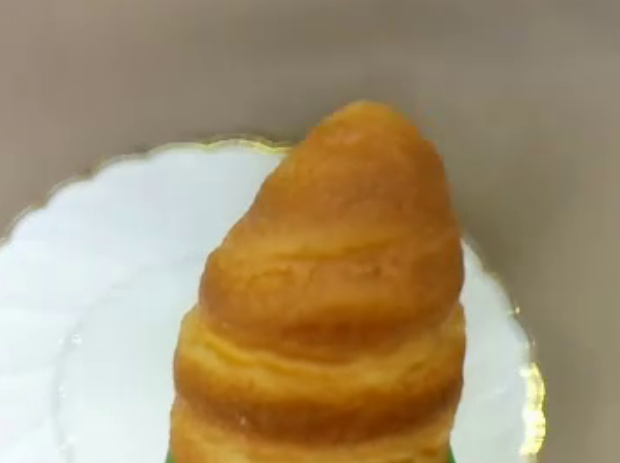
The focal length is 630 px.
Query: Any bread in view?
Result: Yes.
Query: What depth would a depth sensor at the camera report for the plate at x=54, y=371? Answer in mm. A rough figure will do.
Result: About 218mm.
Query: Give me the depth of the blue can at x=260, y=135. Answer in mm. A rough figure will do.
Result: Blue can not visible.
